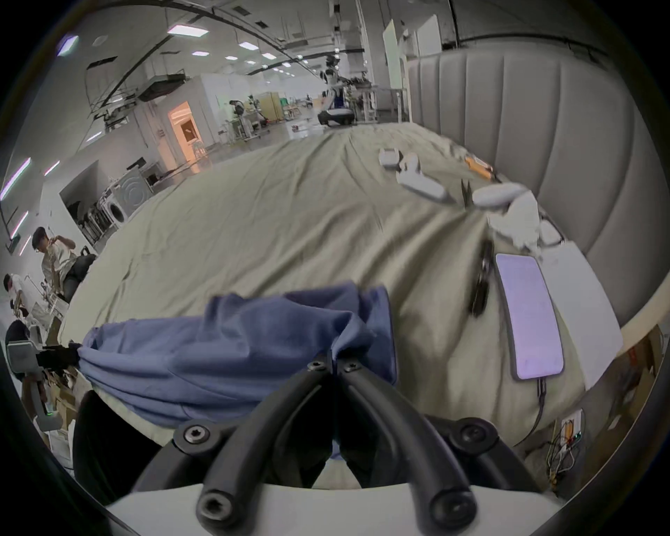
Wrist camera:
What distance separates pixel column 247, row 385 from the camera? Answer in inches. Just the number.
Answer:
5.2
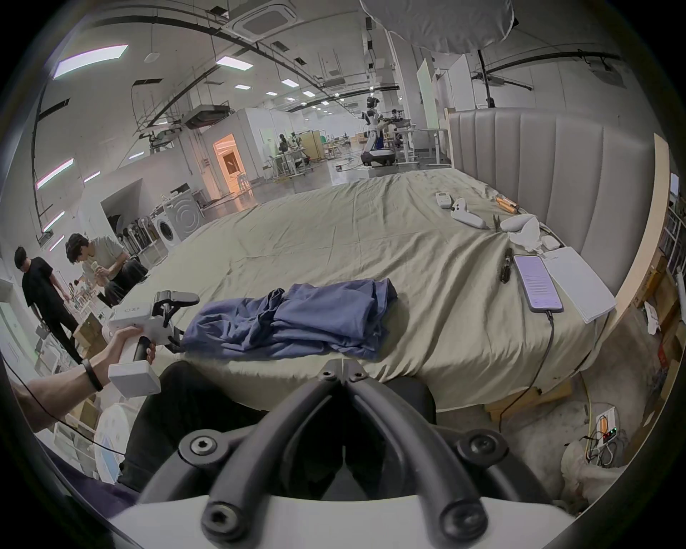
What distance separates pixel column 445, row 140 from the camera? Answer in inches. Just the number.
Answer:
123.9
